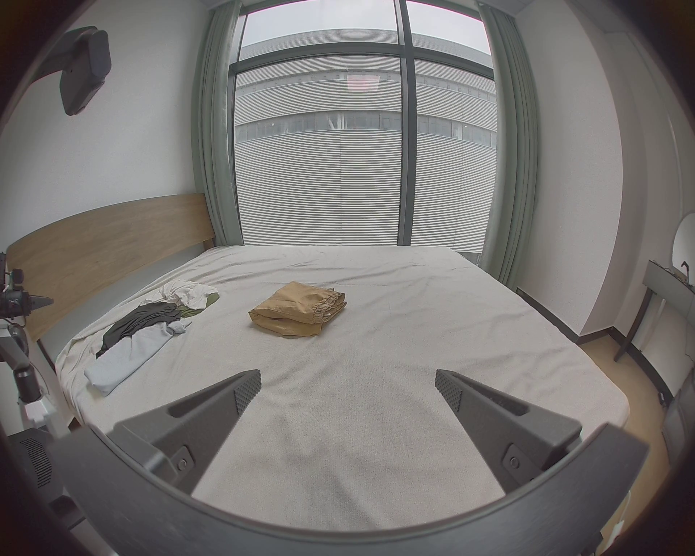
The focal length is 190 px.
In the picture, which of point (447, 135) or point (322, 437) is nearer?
point (322, 437)

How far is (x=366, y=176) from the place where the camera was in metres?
1.32

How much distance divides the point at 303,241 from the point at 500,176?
5.390 ft

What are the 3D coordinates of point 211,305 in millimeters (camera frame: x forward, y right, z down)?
(623, -522, 102)

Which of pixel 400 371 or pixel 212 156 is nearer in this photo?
pixel 400 371

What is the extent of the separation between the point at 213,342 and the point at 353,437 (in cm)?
45.0

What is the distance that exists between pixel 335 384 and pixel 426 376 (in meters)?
0.20

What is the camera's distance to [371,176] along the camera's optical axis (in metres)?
1.32

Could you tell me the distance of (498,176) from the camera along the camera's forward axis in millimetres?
1060

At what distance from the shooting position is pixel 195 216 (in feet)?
3.84

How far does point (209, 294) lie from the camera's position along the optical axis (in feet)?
2.14

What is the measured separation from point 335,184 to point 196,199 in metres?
1.12

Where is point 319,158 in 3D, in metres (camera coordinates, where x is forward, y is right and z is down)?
(1.272, -0.213, -0.915)

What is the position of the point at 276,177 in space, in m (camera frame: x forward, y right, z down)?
(1.330, -0.566, -0.808)

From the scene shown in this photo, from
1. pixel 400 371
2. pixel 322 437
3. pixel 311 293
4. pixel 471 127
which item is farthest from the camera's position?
pixel 471 127

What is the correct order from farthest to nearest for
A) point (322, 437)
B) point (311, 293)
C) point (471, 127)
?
point (471, 127), point (311, 293), point (322, 437)

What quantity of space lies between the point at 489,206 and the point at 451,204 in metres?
0.37

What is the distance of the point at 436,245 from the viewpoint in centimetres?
142.1

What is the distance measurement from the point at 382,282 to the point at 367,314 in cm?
25.0

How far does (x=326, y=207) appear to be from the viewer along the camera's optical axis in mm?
1416

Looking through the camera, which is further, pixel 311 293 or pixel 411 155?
pixel 411 155

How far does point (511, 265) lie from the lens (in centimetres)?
126.4

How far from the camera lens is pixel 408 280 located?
0.81 metres
